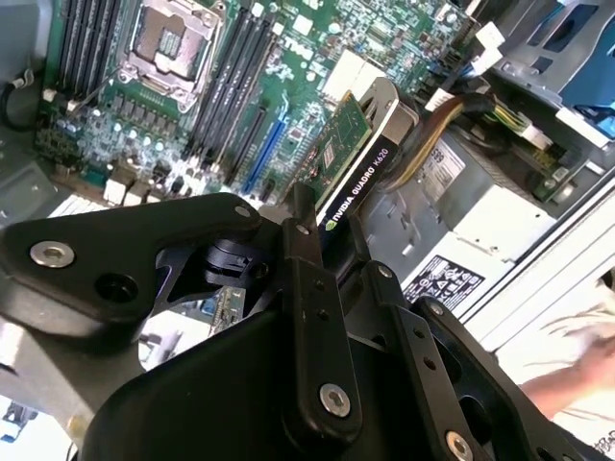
depth difference (the point at (407, 20) farther than the point at (249, 356)): 25.2 centimetres.
less depth (the point at (569, 283) vs the point at (114, 201)): The point at (114, 201).
lens-to-point at (395, 58) distance: 34.0 centimetres.
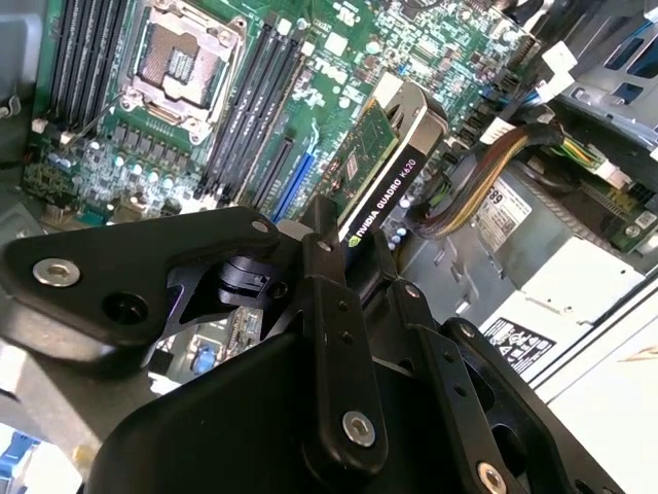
less depth (the point at (333, 76) vs the point at (636, 73)): The point at (636, 73).
lens-to-point at (502, 359) distance: 11.0 centimetres.
